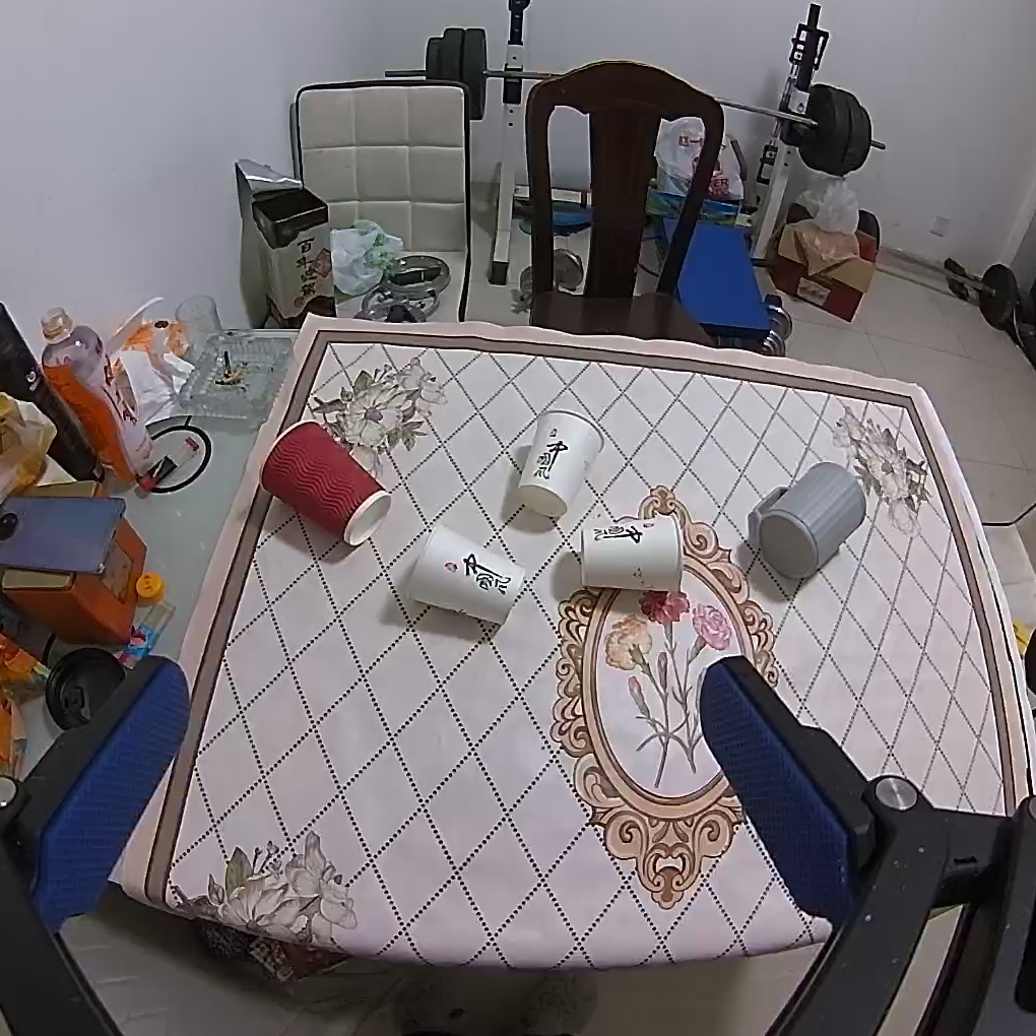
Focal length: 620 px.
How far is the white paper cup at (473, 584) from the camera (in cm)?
52.7
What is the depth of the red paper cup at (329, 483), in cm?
59.6
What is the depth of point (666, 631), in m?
0.539
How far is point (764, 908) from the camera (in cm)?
37.1
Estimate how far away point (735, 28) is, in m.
1.609
